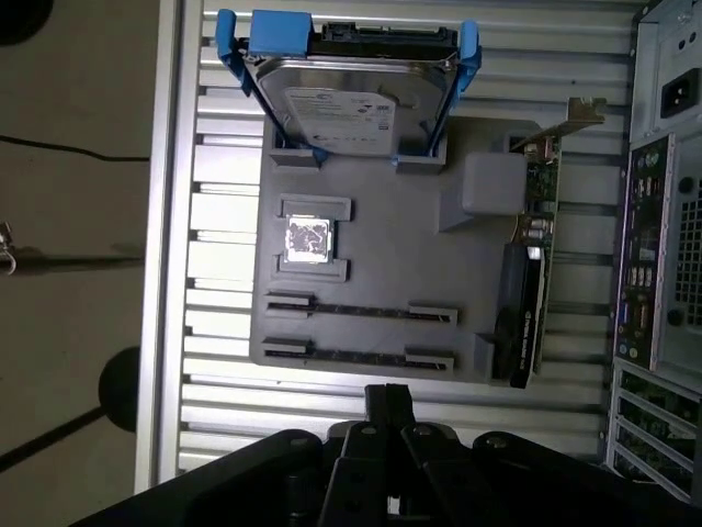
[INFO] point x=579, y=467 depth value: 10.0 centimeters
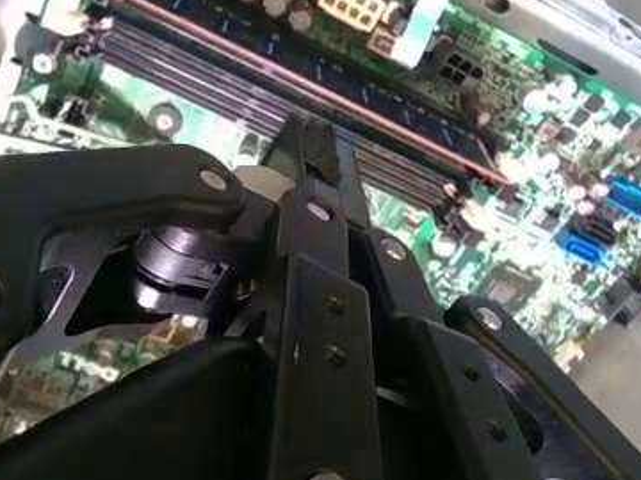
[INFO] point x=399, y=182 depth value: 24.7 centimeters
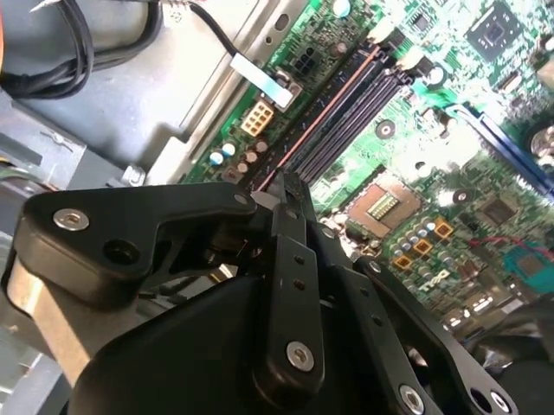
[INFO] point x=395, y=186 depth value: 22.5 centimeters
